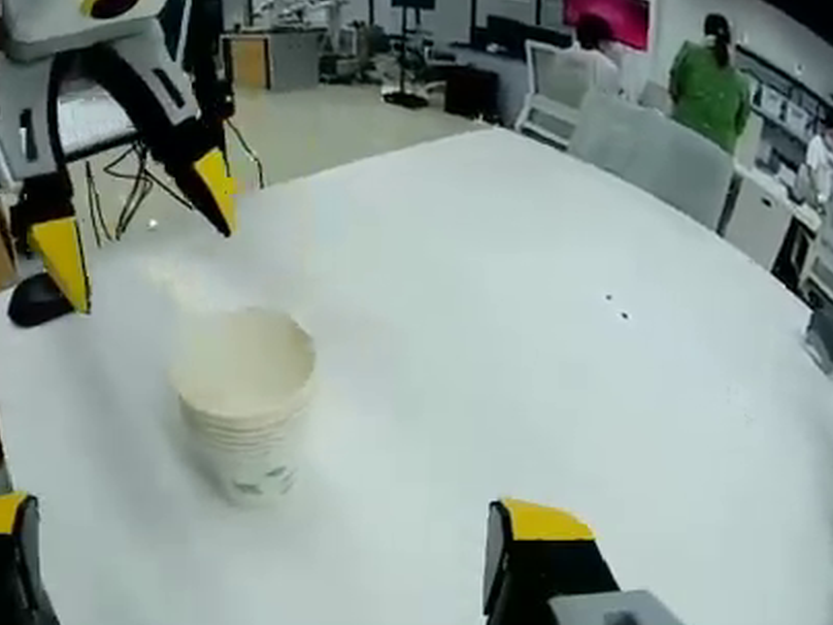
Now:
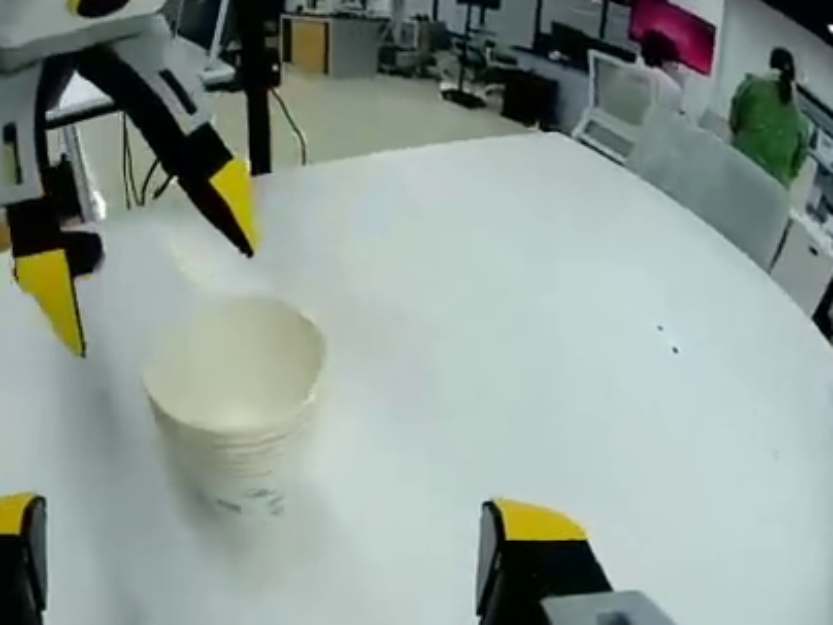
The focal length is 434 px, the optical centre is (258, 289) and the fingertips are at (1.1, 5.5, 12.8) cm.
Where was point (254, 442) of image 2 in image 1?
[258, 427]
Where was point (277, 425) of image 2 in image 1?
[276, 412]
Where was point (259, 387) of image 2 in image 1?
[265, 381]
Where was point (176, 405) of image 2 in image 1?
[197, 400]
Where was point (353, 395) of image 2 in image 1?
[342, 391]
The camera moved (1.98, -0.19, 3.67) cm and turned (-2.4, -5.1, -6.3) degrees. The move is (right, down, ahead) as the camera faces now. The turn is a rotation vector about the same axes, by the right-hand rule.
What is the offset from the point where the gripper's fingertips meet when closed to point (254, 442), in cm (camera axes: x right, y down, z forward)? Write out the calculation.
In image 1: (258, 427)
Lens distortion: small
With the camera's turn undone = (258, 427) rotated by (2.4, 5.1, 6.3) degrees = (282, 409)
Parallax in y = 409 - 442 = -33 px
Pixels from centre = 409 - 289 = 120 px
Depth = (focal length · move down - pixels from centre · move ahead) / parallax = (434 · (-0.19) - 120 · 3.67) / (-33) = (-82.46 - 440.4) / (-33) = -522.86 / (-33) = 15.8 cm
Right of the camera ≈ -0.1 cm
Down from the camera ≈ 5.8 cm
Offset = (right, down, depth) - fingertips = (-0.1, 5.8, 15.8) - (1.1, 5.5, 12.8) = (-1.2, 0.3, 3.0) cm
Would the fingertips close on that exact spot? no
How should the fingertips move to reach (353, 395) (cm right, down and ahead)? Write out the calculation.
In image 1: (342, 391)
Lens distortion: too large to triangulate
Depth ≈ 29.0 cm
Right of the camera ≈ 6.6 cm
Down from the camera ≈ 7.3 cm
Offset = (right, down, depth) - fingertips = (6.6, 7.3, 29.0) - (1.1, 5.5, 12.8) = (5.5, 1.8, 16.2) cm
Would the fingertips close on that exact spot? no
